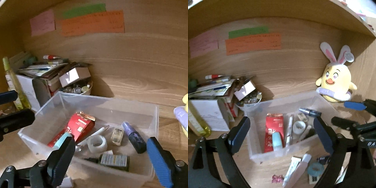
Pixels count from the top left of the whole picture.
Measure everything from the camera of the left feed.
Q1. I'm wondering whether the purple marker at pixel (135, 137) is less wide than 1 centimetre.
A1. No.

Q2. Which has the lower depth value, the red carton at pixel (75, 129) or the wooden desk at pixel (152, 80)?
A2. red carton

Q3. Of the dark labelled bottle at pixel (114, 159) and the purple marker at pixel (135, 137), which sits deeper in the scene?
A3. purple marker

